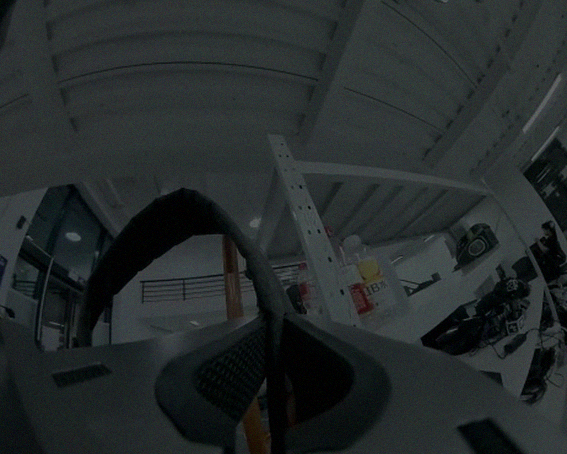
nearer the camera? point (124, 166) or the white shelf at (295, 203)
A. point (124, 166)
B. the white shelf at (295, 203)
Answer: B
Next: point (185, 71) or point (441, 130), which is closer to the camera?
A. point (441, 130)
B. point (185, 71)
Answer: B
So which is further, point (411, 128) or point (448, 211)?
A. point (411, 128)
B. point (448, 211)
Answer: A
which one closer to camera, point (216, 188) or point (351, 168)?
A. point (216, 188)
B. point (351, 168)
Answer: B
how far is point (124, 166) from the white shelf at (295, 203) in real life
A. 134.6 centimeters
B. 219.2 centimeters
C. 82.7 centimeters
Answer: A
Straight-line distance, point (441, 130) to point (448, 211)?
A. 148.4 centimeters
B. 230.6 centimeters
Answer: A
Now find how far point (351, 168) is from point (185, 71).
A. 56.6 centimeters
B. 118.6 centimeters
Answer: B
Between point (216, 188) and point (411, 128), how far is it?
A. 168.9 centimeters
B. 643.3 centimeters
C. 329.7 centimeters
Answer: C
